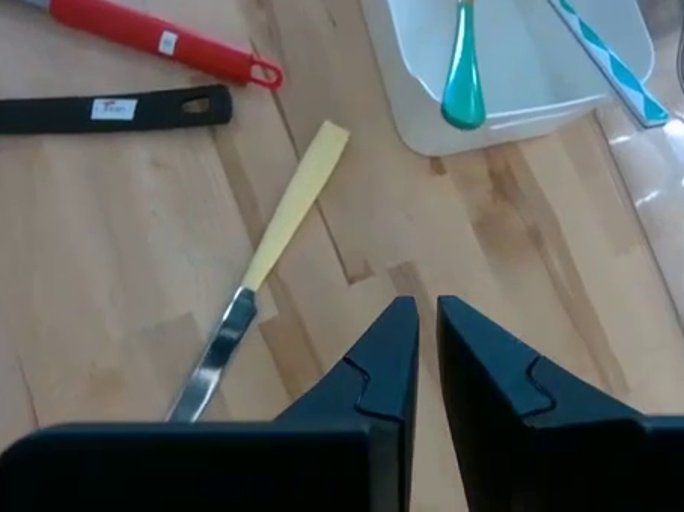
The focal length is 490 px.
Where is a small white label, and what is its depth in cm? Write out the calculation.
Position in the image: (112, 110)
Opposite edges: (92, 109), (134, 109)
Size in the image = 134 - 92 = 42 px
Physical size ≈ 2.3 cm
Distance from the camera = focal length * physical size / size in the image = 490 * 2.3 / 42 = 26.8 cm
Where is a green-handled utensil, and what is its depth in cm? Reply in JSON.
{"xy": [463, 104], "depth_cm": 23.3}
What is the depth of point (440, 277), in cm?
30.5
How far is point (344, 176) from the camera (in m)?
0.305
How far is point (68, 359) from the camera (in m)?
0.257
